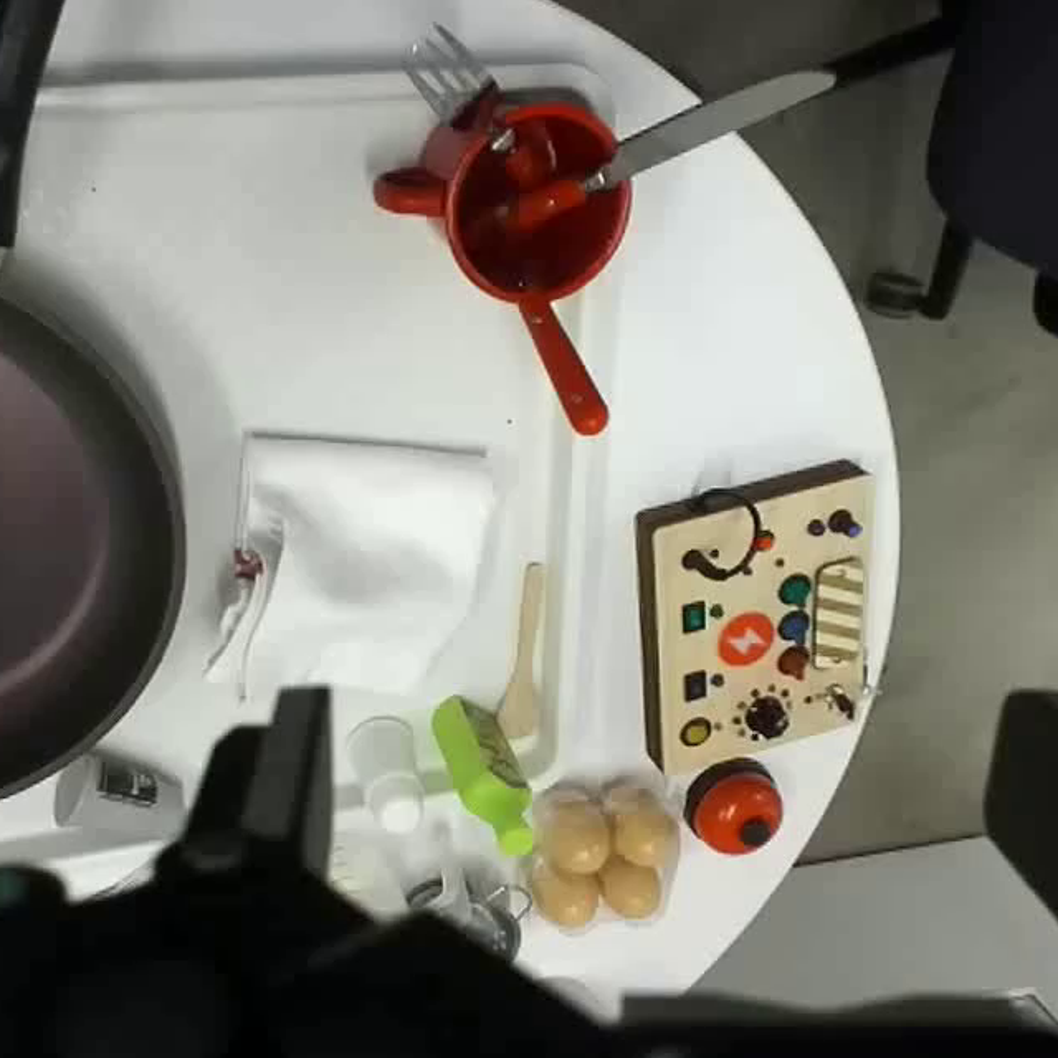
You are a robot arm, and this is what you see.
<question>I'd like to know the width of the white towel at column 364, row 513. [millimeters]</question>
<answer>Approximately 136 millimeters.</answer>
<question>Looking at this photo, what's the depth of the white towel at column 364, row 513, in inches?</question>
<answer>Approximately 26.6 inches.</answer>
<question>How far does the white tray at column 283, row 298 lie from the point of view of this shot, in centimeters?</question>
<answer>Approximately 63.2 centimeters.</answer>
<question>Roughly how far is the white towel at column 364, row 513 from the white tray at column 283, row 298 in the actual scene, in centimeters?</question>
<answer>Approximately 12.4 centimeters.</answer>
